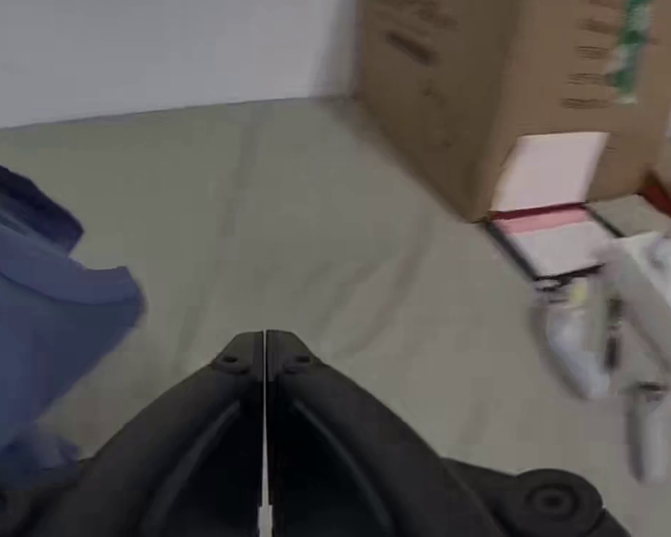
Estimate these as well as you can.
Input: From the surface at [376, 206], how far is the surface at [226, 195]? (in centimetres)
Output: 24.9 centimetres
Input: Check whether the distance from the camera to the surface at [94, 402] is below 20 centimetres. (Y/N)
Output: N
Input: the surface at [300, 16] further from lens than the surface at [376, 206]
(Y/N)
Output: Y
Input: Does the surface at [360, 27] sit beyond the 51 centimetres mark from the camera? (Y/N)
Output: Y
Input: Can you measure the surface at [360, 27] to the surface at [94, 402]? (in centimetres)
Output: 97.1 centimetres
